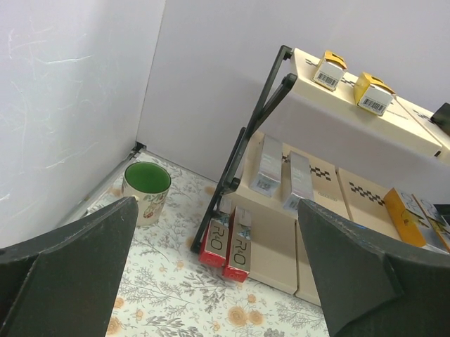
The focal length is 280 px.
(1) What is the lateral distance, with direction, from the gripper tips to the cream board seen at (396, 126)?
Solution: 0.245 m to the right
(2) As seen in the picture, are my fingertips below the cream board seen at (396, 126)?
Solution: yes
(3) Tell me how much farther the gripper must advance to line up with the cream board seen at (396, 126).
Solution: 0.210 m
